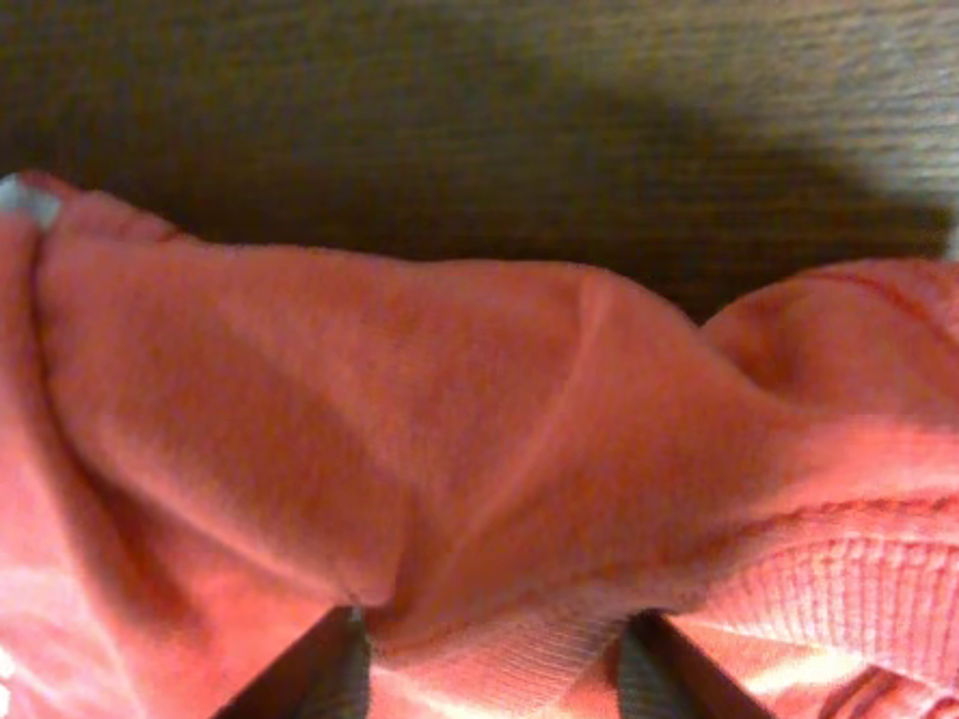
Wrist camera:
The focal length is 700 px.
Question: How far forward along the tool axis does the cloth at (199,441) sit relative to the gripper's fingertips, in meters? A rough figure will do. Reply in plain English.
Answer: Depth-wise, along the approach, the cloth at (199,441) lies in front of the fingers by 0.01 meters.

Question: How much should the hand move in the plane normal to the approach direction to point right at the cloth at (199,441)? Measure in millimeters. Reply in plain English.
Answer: Aligning the claw with the cloth at (199,441) in the tool frame takes 39 millimeters left and 26 millimeters up.

